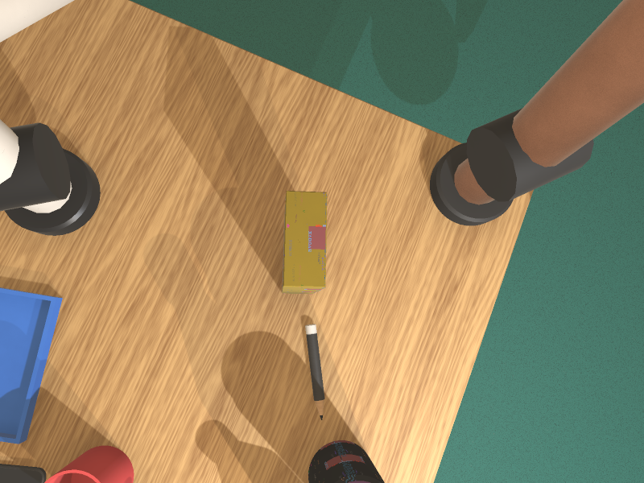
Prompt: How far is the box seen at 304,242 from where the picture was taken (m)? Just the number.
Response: 0.440

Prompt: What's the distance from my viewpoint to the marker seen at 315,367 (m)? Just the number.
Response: 0.591

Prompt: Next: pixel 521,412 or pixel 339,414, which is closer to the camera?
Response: pixel 339,414

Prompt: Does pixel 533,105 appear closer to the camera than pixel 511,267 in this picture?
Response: Yes

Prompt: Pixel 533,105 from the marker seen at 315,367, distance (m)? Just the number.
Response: 0.380

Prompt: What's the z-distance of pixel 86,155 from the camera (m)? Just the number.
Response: 0.617

